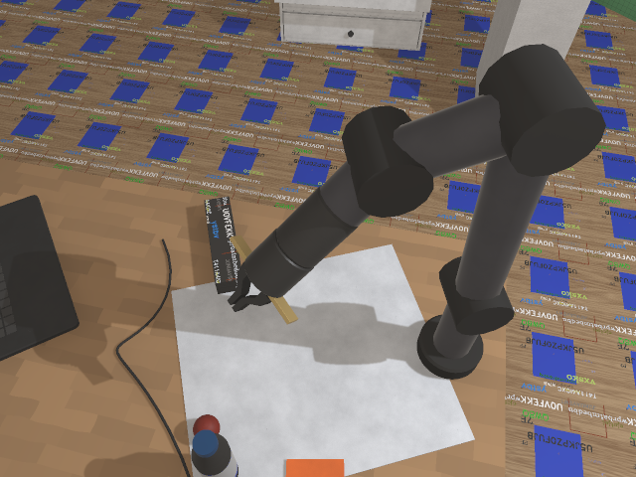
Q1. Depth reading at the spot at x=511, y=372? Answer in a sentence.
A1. The distance between the lens and the spot at x=511, y=372 is 156.6 cm.

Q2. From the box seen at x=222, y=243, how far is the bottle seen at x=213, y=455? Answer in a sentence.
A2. Measured in 3D, the distance from the box seen at x=222, y=243 to the bottle seen at x=213, y=455 is 40.7 cm.

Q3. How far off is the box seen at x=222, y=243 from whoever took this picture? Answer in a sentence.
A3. The box seen at x=222, y=243 appears at a camera distance of 96.7 cm.

